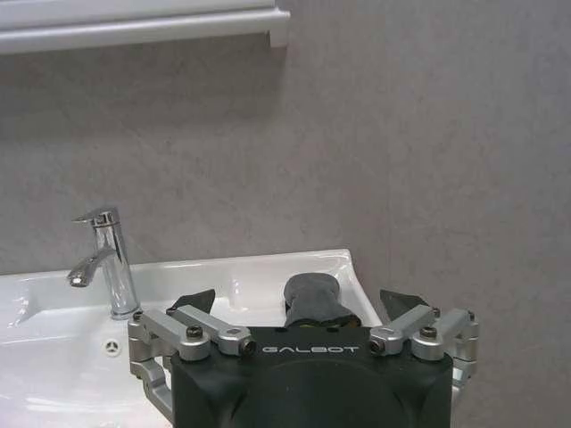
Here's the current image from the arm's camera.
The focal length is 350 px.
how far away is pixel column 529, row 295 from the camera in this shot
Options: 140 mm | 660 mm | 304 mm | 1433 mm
660 mm
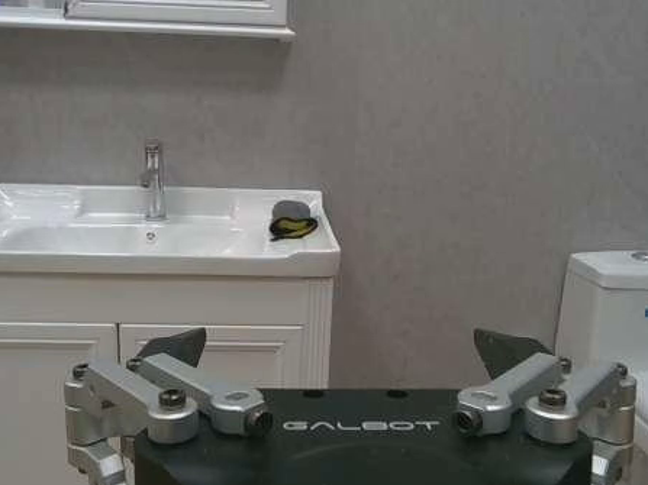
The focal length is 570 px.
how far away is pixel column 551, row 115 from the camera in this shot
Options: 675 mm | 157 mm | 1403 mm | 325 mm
1403 mm
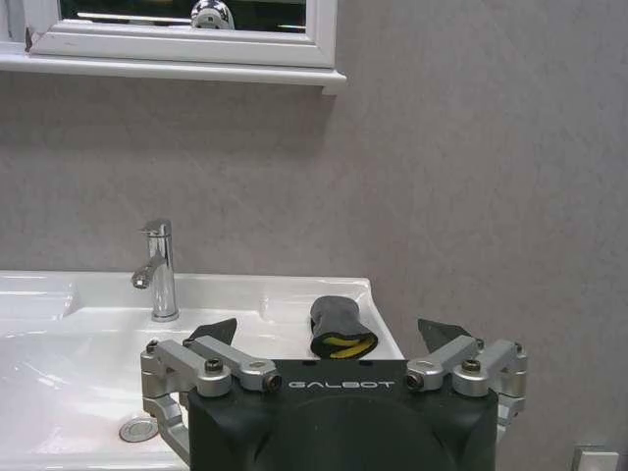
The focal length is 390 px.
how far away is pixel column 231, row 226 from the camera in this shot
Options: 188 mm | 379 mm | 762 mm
762 mm
